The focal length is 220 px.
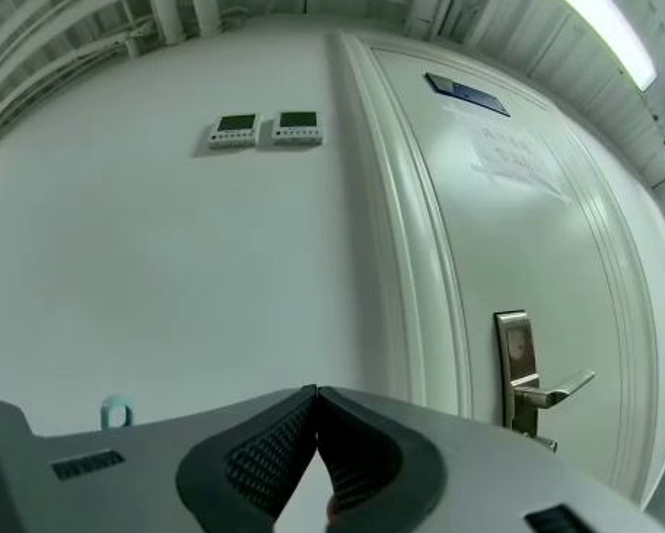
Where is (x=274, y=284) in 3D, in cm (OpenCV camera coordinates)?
(-7.1, 2.1, 26.4)

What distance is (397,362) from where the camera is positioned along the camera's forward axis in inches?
9.46

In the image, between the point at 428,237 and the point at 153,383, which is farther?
the point at 428,237

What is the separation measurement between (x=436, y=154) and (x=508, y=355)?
383 mm

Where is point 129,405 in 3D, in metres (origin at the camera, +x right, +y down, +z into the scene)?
(-0.251, 0.173, 0.180)

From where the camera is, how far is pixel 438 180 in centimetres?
37.4

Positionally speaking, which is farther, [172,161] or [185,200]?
[172,161]

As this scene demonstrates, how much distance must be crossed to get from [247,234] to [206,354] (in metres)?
0.161

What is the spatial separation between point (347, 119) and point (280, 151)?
0.544ft

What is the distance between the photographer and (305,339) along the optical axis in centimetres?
24.5

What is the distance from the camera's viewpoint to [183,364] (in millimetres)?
213

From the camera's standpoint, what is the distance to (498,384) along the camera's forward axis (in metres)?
0.256

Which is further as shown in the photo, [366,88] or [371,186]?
[366,88]

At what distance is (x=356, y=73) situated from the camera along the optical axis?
43.1 cm

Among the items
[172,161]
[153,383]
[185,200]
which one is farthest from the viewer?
[172,161]

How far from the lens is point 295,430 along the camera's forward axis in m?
0.077

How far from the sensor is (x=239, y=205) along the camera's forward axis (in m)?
0.297

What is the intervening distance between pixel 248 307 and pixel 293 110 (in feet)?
1.231

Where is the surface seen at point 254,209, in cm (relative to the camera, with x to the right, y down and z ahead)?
(-11.0, -8.2, 29.8)

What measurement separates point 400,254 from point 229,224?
0.230 m

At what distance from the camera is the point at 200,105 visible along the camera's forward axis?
1.246 feet

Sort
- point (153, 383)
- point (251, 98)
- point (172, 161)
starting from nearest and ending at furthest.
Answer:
point (153, 383) → point (172, 161) → point (251, 98)

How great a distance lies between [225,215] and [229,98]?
331mm
